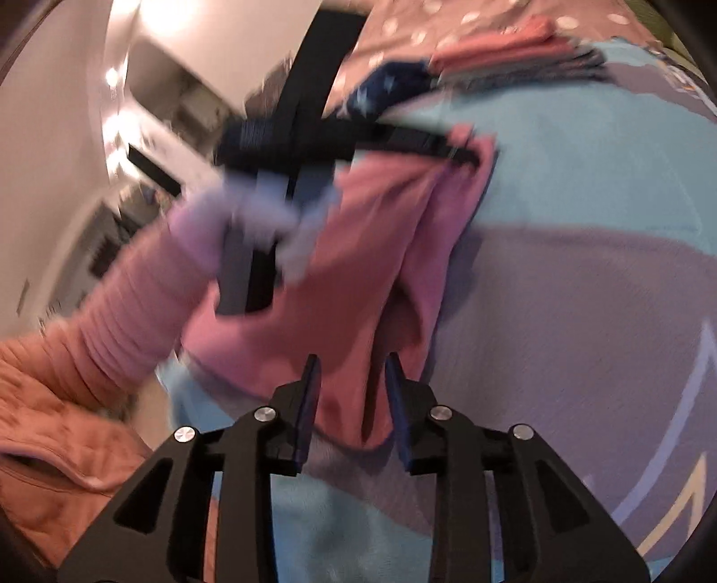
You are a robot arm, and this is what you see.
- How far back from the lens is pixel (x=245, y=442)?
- 2.4 inches
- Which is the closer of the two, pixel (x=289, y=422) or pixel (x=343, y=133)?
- Pixel (x=289, y=422)
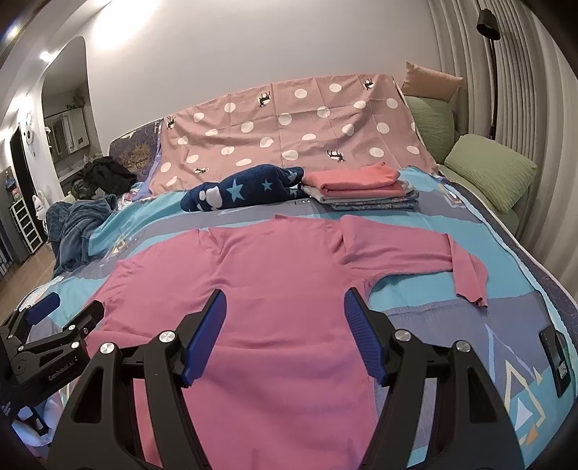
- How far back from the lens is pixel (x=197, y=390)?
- 6.6 inches
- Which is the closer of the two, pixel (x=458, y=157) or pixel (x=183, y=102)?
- Pixel (x=458, y=157)
